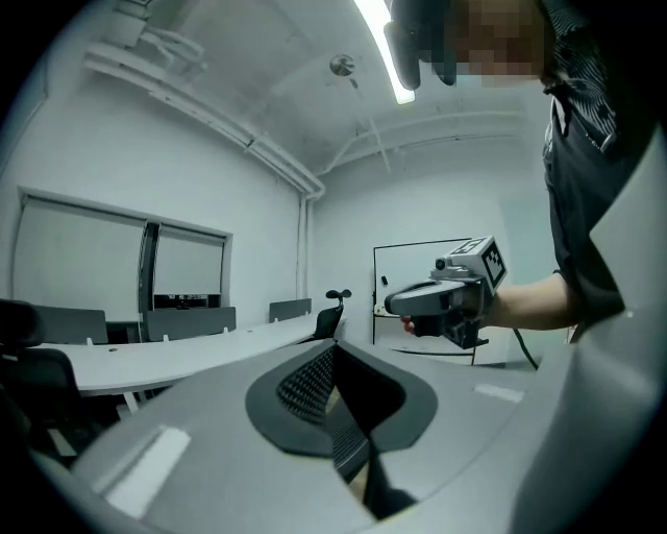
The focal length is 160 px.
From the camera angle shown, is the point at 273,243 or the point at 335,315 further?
the point at 273,243

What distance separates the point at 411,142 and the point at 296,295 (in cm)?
296.4

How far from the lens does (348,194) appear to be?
2.518 m

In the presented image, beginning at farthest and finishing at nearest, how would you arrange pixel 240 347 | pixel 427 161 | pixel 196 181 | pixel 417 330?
pixel 427 161, pixel 196 181, pixel 240 347, pixel 417 330

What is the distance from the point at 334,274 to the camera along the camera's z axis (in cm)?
245.4

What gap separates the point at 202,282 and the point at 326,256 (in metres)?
1.753

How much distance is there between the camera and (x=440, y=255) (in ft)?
5.551

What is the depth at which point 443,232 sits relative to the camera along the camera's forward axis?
6.117 feet

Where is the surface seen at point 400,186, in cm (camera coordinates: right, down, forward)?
(103.7, -119.7, 216.9)

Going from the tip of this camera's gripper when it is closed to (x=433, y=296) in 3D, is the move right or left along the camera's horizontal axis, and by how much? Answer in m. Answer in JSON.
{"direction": "right", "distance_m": 0.105}

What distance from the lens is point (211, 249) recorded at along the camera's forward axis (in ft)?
4.708

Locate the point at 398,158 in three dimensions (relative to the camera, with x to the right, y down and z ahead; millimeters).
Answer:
(983, -1597, 2008)

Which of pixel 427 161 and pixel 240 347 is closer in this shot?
pixel 240 347

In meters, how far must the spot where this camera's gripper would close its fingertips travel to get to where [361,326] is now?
2.303

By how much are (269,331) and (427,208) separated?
2547 millimetres

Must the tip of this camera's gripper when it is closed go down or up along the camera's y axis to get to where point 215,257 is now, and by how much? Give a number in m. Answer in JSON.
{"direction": "up", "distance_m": 0.126}

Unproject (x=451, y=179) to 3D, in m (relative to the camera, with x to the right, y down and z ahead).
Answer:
(1.757, -1.247, 1.842)

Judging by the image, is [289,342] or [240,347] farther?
[289,342]

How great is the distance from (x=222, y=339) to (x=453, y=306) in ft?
5.180

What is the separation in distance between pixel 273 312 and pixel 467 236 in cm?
270.4

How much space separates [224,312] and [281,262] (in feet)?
3.393

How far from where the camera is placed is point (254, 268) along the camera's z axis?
175.8 cm

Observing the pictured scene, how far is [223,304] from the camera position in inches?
58.29

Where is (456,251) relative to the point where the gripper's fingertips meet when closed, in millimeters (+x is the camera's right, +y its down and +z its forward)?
(192, -73, 106)

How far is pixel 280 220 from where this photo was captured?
2.183 metres

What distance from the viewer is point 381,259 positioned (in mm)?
1966

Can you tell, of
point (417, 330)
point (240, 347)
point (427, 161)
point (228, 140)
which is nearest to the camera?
point (417, 330)
